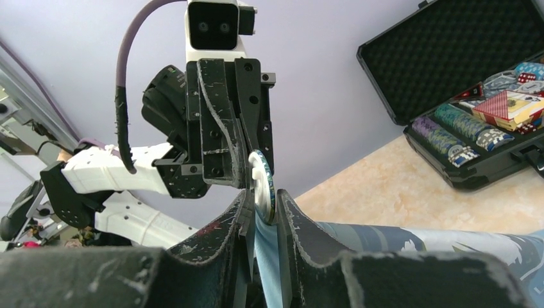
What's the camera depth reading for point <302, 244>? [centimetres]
7.7 centimeters.
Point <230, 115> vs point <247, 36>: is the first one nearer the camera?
Yes.
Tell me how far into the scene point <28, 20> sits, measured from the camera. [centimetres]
59.1 centimeters.
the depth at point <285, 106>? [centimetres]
71.5 centimeters.
